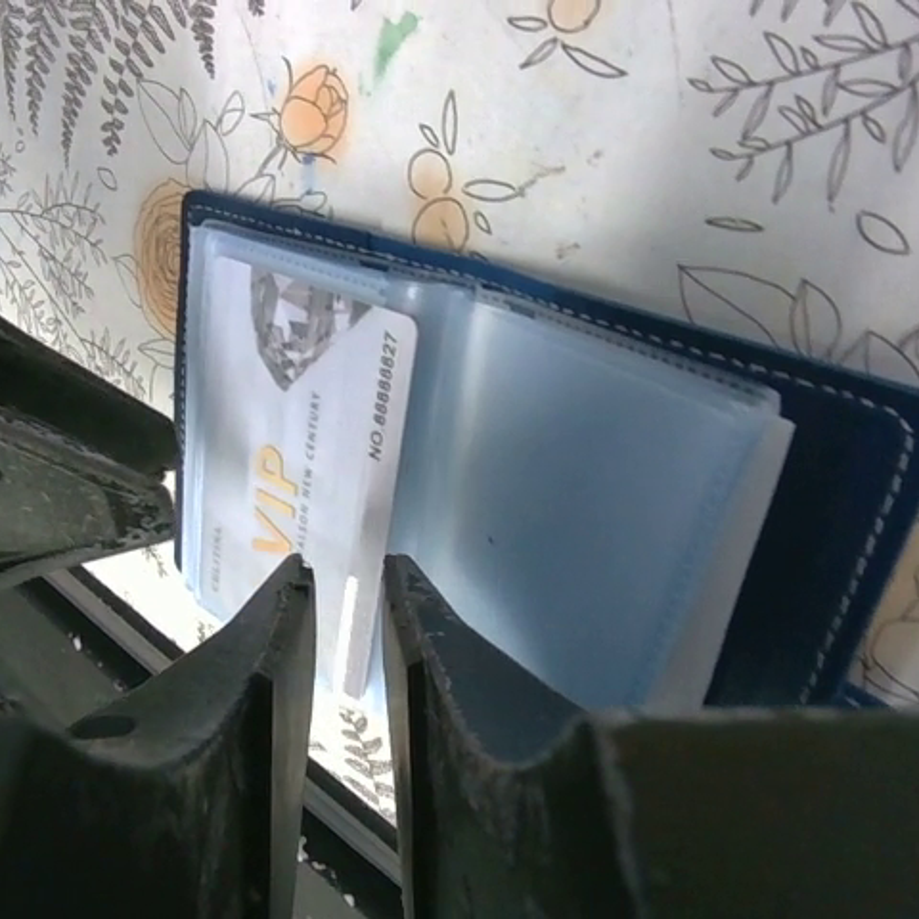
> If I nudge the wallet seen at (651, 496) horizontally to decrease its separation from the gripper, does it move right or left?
Left.
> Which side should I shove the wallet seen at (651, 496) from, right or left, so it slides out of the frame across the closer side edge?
Left.
